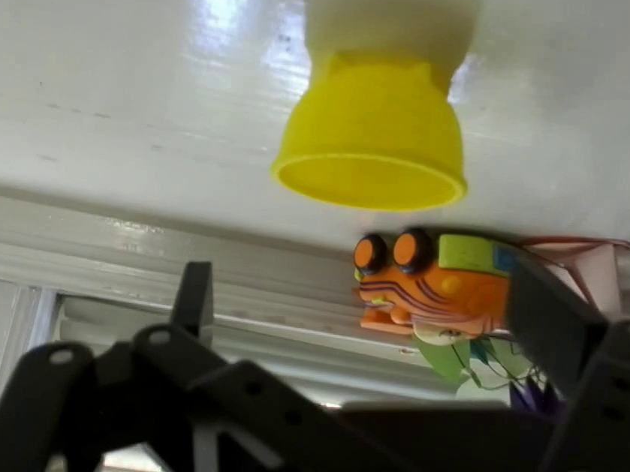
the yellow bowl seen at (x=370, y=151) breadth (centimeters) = 5.0
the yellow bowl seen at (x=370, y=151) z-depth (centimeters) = 14.4
